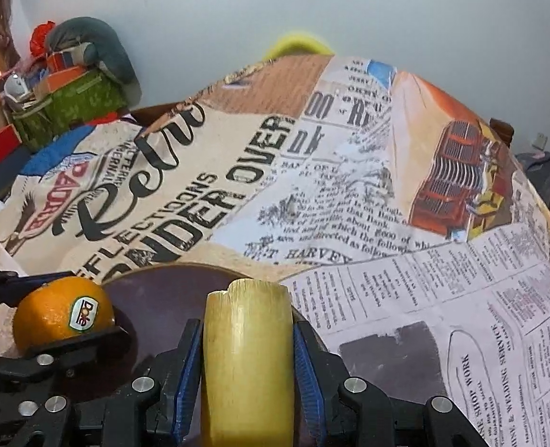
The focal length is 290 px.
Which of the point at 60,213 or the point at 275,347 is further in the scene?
the point at 60,213

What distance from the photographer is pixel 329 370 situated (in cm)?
8.1

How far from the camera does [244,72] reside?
475 mm

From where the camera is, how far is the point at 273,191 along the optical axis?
0.281 m

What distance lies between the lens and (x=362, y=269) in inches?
7.18

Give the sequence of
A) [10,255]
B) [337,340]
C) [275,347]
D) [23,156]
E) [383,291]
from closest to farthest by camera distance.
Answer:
[275,347] → [337,340] → [383,291] → [10,255] → [23,156]

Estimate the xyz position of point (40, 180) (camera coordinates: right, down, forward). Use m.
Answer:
(-0.675, -0.151, 0.661)

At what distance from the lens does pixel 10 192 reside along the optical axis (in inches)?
26.57

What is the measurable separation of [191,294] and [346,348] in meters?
0.090

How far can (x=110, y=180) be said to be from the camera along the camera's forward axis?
32.5cm

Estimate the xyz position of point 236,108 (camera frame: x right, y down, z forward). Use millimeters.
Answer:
(-52, -166, 399)

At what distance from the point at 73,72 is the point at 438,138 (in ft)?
5.173

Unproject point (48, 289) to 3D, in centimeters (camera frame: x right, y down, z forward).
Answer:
(-11.8, 3.2, 11.9)

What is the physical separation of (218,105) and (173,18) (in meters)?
1.132

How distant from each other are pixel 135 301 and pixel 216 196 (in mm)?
149

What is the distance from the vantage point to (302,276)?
0.179 m

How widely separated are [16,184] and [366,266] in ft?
3.329

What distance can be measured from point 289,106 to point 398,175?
7.35 inches

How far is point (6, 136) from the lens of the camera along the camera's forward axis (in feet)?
2.236

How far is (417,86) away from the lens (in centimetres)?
40.3

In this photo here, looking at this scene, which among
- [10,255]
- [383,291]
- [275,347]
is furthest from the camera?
[10,255]

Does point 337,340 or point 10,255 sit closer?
point 337,340
